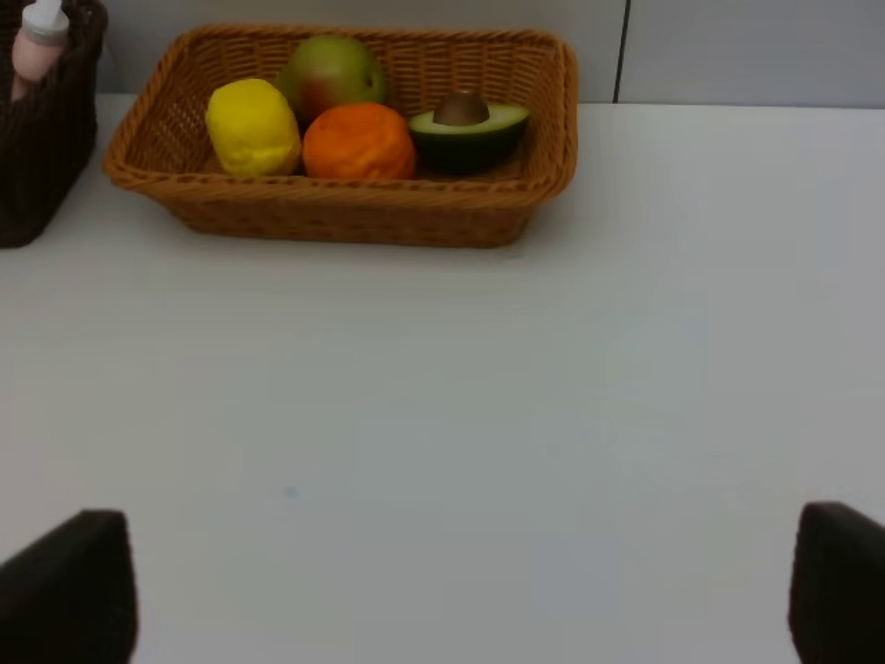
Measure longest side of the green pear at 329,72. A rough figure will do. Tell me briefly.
3 inches.
